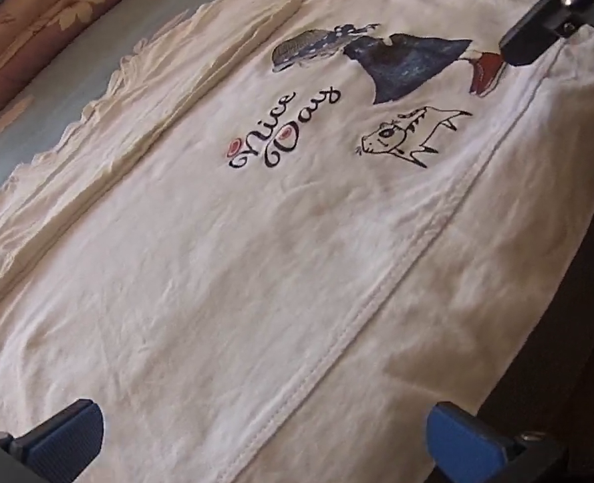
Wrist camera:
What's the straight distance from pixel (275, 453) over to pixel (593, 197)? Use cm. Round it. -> Looks like 17 cm.
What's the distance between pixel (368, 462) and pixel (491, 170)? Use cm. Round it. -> Roughly 13 cm.
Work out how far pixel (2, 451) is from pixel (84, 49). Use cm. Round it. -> About 89 cm.
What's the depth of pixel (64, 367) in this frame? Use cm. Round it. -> It's 24 cm away.
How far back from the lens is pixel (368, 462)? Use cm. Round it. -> Depth: 15 cm.
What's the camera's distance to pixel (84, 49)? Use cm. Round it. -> 80 cm, roughly.
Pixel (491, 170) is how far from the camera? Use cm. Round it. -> Maybe 20 cm.
